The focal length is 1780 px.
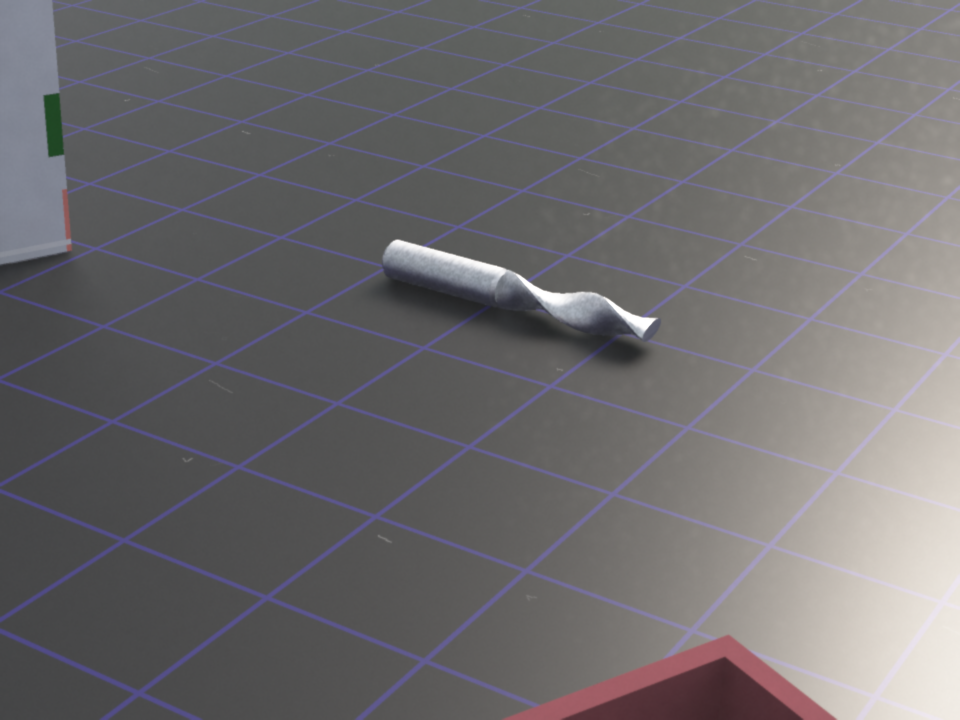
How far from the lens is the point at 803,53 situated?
0.791 metres

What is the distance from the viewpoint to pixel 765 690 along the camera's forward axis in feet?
1.038

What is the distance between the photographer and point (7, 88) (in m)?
0.533

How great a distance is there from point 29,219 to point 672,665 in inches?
12.07

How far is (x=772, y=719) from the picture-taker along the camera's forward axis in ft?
1.039

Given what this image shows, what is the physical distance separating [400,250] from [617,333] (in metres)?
0.075

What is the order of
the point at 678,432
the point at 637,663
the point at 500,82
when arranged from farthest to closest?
the point at 500,82, the point at 678,432, the point at 637,663

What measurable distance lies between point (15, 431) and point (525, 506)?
135 mm

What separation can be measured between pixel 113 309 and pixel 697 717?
26.3 centimetres

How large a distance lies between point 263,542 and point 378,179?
0.243 m

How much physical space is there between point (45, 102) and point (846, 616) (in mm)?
292

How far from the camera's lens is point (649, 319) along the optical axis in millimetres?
513

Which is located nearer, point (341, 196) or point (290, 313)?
point (290, 313)

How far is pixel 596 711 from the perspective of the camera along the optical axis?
311mm

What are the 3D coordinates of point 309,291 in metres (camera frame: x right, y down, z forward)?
(-0.052, -0.021, 0.544)

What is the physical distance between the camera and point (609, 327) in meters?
0.517

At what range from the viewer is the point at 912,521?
432 mm

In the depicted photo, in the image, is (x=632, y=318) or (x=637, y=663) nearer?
(x=637, y=663)

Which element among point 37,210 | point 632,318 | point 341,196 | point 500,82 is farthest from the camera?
point 500,82

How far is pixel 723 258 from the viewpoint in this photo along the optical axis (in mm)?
577

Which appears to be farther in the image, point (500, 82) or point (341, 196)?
point (500, 82)

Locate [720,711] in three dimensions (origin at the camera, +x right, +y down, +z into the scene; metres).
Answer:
(0.045, 0.065, 0.330)

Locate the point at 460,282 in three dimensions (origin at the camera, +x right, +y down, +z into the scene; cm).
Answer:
(-0.6, -2.3, 53.5)
